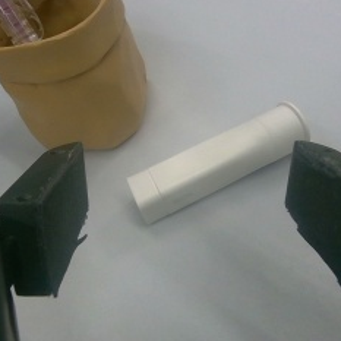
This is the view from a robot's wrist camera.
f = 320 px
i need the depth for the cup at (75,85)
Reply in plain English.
Roughly 14.6 centimeters.
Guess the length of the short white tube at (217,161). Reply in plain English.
About 8.8 centimeters.
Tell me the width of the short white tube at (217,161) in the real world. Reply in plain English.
Looks like 2.4 centimeters.
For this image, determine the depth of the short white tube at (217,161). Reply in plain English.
Its depth is about 14.8 centimeters.
